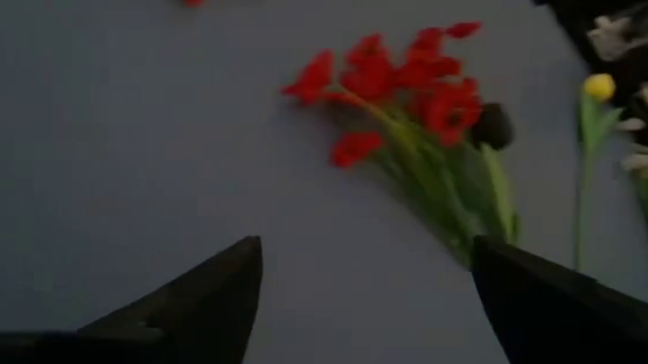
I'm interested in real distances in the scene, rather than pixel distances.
The distance from the spot at pixel <130, 54> to the spot at pixel <153, 109> is 0.038 m.
Between the spot at pixel <564, 215> and the spot at pixel <43, 211>, the object deeper in the scene is the spot at pixel <564, 215>.
From the camera's viewpoint, the farther of the spot at pixel <130, 54> and the spot at pixel <460, 86> is the spot at pixel <460, 86>.
The spot at pixel <281, 327> is at a depth of 0.217 m.
The range from the camera to the spot at pixel <153, 109> is 0.225 m.
The distance from the spot at pixel <460, 86> to the spot at pixel <43, 211> is 0.269 m.
The depth of the spot at pixel <459, 279> is 0.291 m.
